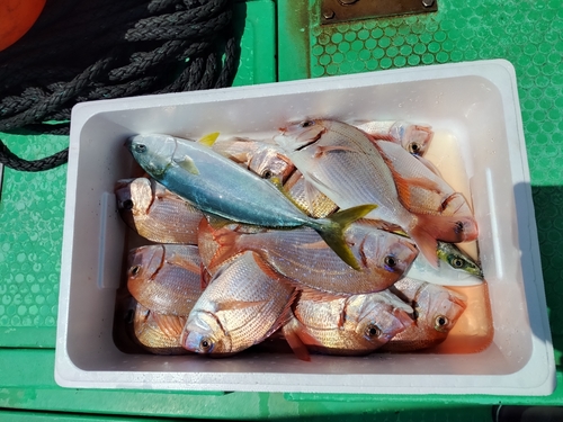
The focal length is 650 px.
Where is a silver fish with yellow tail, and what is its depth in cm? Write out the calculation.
Pixel: (232, 188)
Opposite edges: (126, 143), (356, 262)
Span in the image = √((356 − 126)² + (262 − 143)²) = 259 px
Physical span ≈ 35.9 cm
Distance from the camera = focal length × physical span / span in the image = 650 × 35.9 / 259 = 90.1 cm
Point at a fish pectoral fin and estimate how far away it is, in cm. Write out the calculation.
Pixel: (238, 305)
Opposite edges: (214, 306), (268, 301)
Span in the image = √((268 − 214)² + (306 − 301)²) = 54 px
Physical span ≈ 7.2 cm
Distance from the camera = focal length × physical span / span in the image = 650 × 7.2 / 54 = 86.7 cm
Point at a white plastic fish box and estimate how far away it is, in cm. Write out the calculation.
Pixel: (268, 110)
Opposite edges: (65, 245), (535, 225)
Span in the image = √((535 − 65)² + (245 − 225)²) = 470 px
Physical span ≈ 63.2 cm
Distance from the camera = focal length × physical span / span in the image = 650 × 63.2 / 470 = 87.4 cm
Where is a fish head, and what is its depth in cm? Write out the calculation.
Pixel: (376, 319)
Opposite edges: (347, 308), (405, 328)
Span in the image = √((405 − 347)² + (328 − 308)²) = 61 px
Physical span ≈ 8.3 cm
Distance from the camera = focal length × physical span / span in the image = 650 × 8.3 / 61 = 88.4 cm
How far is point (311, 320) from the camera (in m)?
0.897
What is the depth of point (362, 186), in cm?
88.4
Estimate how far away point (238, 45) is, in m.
1.106
